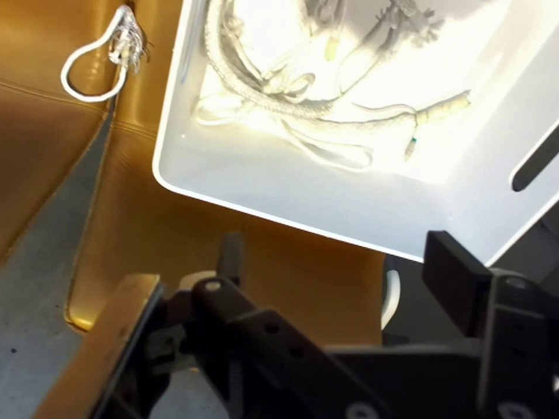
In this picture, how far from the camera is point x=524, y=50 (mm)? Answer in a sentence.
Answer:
It's about 497 mm away.
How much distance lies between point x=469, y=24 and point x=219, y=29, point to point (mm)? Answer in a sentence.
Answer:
It comes to 276 mm.
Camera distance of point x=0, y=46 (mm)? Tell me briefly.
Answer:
Looks like 486 mm.
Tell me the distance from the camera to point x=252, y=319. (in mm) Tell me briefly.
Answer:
99 mm.
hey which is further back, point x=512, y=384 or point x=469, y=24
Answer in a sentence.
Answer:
Point x=469, y=24, it's more distant.
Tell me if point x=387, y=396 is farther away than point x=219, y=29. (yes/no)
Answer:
No
